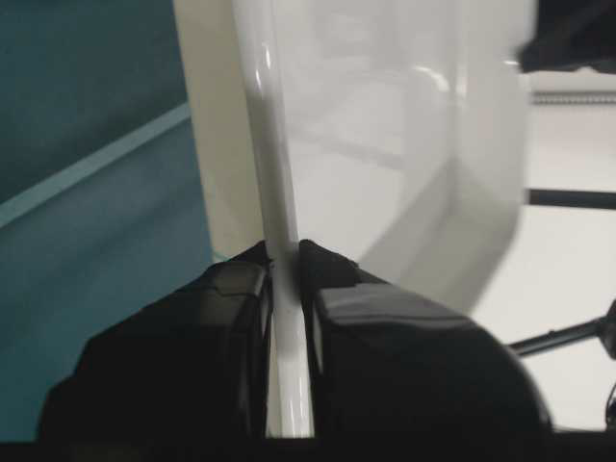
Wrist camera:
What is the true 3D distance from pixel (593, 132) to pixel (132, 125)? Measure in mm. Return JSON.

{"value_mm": 934}

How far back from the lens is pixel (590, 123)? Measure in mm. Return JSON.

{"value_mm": 1105}

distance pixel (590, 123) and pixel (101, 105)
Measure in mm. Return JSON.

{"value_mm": 956}

